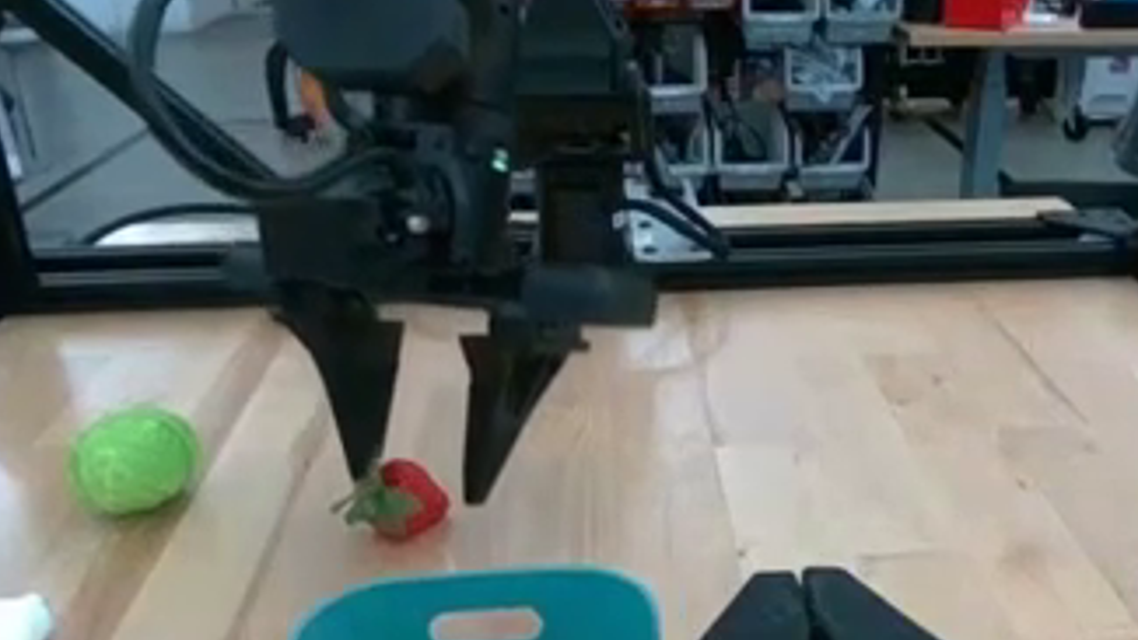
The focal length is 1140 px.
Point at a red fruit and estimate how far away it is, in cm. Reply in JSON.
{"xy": [393, 501], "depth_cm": 46.5}
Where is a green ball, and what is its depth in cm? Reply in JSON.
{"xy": [138, 449], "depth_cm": 47.9}
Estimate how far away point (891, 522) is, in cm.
48.6
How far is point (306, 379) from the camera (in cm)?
61.9
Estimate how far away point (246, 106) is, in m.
4.131
